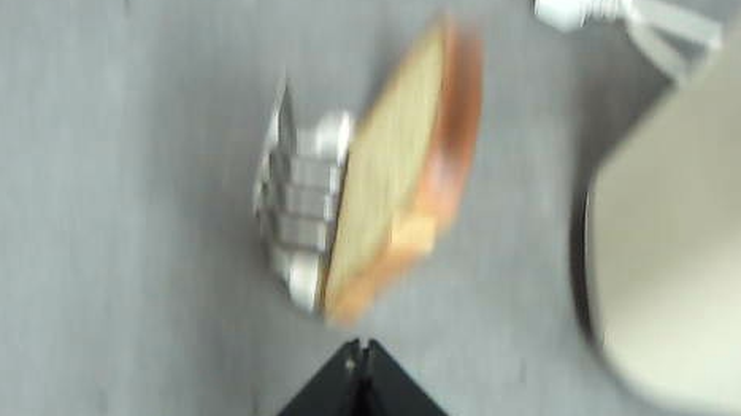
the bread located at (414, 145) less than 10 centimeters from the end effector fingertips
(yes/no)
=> no
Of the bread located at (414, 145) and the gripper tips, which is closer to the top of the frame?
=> the bread located at (414, 145)
